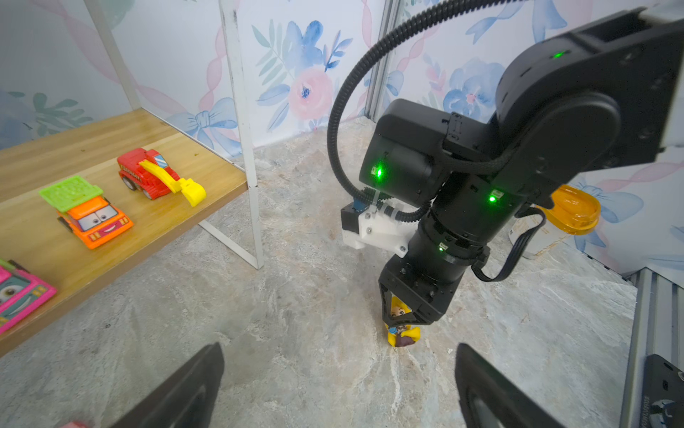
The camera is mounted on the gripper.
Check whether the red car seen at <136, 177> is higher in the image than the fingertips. Yes
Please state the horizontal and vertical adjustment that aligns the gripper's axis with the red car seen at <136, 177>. Left by 0.168 metres; up by 0.026 metres
